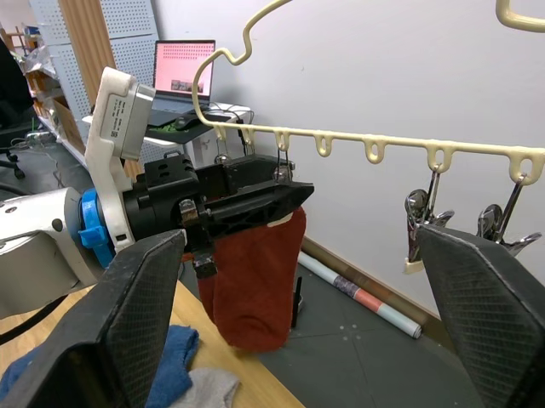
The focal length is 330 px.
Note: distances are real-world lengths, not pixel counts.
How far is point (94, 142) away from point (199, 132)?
0.904 m

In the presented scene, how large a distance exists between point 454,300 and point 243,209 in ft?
0.396

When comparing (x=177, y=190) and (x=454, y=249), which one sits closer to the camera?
(x=454, y=249)

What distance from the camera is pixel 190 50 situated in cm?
127.4

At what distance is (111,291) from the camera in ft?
0.217

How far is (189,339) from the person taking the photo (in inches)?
14.38

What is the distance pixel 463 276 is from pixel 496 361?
0.75 inches

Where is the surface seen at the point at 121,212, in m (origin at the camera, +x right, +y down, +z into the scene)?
(-0.079, 0.006, 0.173)

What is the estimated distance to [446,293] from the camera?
0.088 meters

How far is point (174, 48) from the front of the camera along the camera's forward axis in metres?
1.310

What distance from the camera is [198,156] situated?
45.28 inches

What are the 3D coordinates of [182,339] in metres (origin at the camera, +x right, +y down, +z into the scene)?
(-0.100, 0.151, 0.363)

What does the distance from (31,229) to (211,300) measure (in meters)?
0.193

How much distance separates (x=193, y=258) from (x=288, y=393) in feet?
0.709

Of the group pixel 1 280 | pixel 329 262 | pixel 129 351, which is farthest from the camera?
pixel 329 262

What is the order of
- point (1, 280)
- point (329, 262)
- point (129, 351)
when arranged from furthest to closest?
point (329, 262) > point (1, 280) > point (129, 351)

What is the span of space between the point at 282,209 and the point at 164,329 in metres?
0.118

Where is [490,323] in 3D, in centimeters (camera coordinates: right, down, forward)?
(4.6, 2.6, 7.0)

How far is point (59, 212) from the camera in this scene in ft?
0.555

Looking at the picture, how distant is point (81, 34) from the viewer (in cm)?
42.6

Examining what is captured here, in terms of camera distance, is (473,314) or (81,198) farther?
(81,198)

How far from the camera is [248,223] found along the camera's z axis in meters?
0.191

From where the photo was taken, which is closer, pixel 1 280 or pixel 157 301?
pixel 157 301
